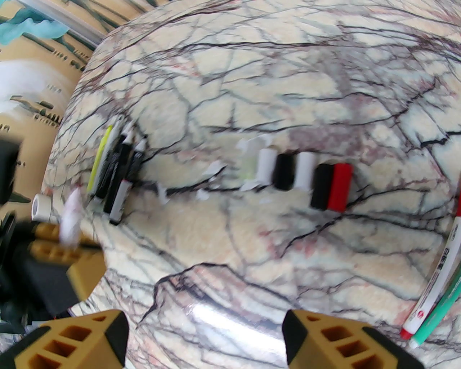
20 cm forward along the gripper axis — would that still leave it short of the red cap near <340, 186>? no
What is the lateral distance, with direction, from the gripper tips to the red cap near <340, 186>? Reply in plain English. It comes to 10.2 cm right.
How far vertically does the red cap near <340, 186> sit from the gripper's forward line, in the gripper's own frame? Reply in plain English. 0.7 cm up.
